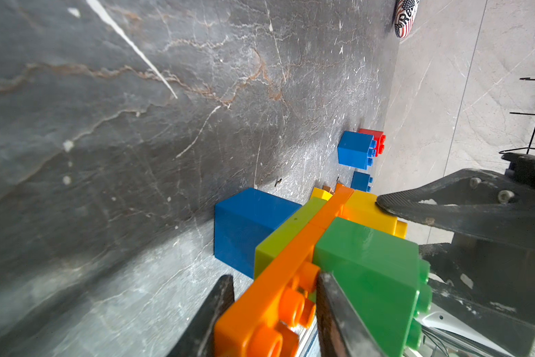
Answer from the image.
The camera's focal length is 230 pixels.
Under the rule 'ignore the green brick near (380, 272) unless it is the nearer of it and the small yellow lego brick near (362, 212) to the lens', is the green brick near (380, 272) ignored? no
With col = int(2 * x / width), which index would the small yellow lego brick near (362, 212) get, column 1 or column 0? column 1
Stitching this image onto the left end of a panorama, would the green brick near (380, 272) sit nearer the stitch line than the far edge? yes
